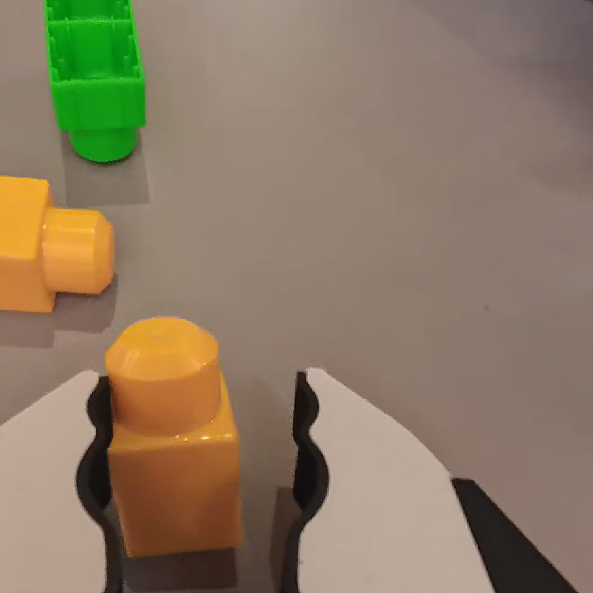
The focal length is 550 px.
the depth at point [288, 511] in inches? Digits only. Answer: 6.4
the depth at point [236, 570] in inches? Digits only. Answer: 5.9
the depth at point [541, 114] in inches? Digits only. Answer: 11.8
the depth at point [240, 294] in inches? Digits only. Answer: 8.1
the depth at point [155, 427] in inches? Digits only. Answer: 4.7
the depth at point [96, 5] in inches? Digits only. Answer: 9.4
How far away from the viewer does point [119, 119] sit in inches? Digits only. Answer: 8.2
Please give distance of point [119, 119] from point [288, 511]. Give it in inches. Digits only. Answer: 5.9
